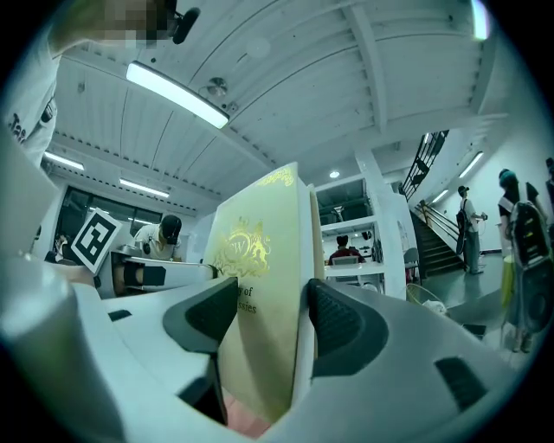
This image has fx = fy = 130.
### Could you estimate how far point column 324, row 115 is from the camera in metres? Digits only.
1.44

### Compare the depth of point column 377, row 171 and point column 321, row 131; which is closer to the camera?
point column 377, row 171

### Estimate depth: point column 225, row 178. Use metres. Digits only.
2.76

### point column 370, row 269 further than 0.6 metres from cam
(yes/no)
Yes.

